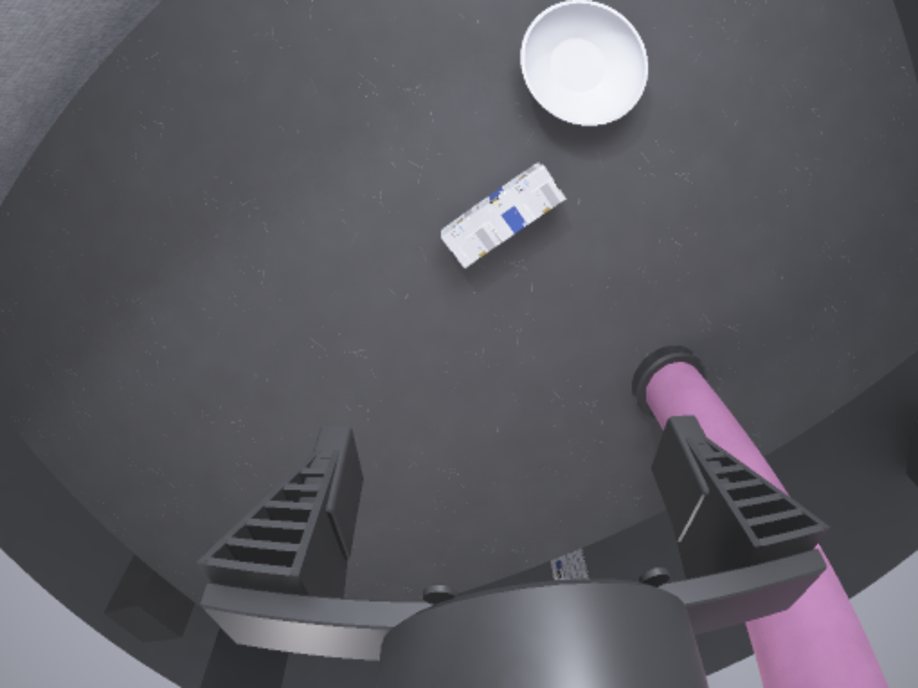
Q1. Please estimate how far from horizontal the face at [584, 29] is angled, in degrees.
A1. 29°

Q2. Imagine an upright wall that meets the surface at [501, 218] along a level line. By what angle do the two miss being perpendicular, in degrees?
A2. 0°

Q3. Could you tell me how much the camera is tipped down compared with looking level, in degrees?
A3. 63°

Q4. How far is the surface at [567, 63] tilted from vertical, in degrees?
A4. 90°

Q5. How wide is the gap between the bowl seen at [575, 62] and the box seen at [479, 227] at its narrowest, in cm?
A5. 4 centimeters

